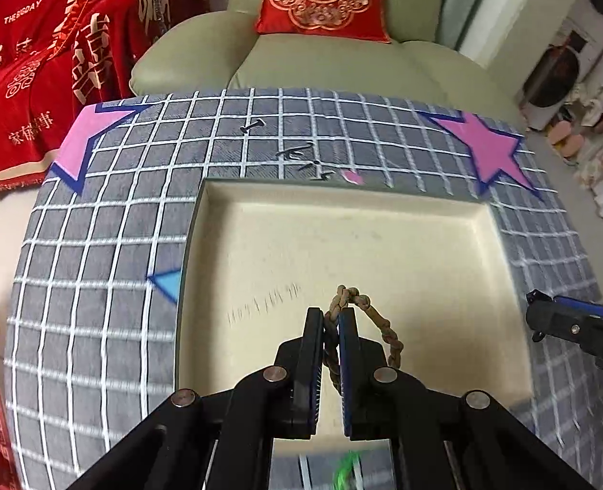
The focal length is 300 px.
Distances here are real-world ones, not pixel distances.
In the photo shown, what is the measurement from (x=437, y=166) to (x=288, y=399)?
0.347 meters

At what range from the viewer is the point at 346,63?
62.8 centimetres

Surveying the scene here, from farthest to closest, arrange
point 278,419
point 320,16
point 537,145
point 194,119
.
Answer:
point 537,145
point 320,16
point 194,119
point 278,419

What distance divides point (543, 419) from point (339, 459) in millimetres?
229

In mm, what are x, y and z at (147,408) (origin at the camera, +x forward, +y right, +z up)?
(180, -121, -124)

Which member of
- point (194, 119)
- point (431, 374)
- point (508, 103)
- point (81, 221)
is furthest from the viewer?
point (508, 103)

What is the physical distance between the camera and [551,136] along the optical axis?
4.745 ft

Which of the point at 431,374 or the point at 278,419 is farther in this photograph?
the point at 431,374

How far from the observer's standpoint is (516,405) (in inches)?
7.96

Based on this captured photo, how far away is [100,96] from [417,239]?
0.857 metres

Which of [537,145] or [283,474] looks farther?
[537,145]

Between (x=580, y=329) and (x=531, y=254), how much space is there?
234 millimetres

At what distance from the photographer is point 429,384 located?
210 millimetres

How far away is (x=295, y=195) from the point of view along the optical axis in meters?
0.266

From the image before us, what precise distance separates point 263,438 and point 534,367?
31.7 centimetres

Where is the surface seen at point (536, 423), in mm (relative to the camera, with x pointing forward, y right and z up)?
(191, 237, -190)

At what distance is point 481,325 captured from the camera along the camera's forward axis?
240 millimetres

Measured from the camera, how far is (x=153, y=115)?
12.88 inches

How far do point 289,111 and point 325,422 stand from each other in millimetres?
341

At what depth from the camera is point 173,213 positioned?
262mm

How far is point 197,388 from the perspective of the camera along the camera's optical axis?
189mm

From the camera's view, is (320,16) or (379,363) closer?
(379,363)

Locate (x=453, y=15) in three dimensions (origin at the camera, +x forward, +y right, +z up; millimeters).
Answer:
(800, 580, 927)
